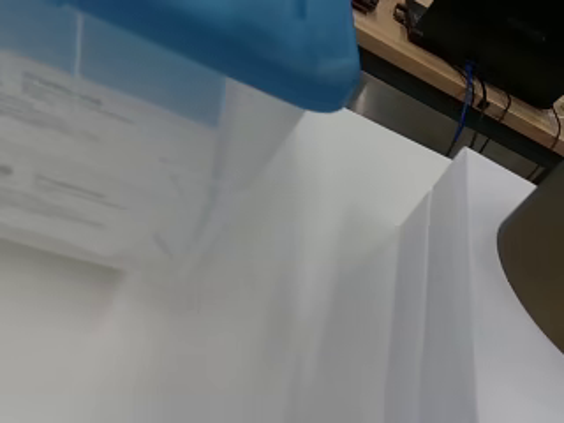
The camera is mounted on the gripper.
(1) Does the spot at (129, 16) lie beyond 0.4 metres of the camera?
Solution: No
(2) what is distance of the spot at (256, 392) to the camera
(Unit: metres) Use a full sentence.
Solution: From the viewpoint of this photo, the spot at (256, 392) is 0.338 metres away.
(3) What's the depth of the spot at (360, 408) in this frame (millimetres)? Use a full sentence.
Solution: The spot at (360, 408) is at a depth of 363 millimetres.
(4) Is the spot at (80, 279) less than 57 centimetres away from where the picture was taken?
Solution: Yes
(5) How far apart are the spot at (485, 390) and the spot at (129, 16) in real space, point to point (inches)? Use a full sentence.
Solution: Going straight from the spot at (485, 390) to the spot at (129, 16) covers 9.8 inches.
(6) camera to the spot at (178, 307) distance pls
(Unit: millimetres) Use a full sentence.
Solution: The spot at (178, 307) lies at roughly 355 millimetres from the camera.
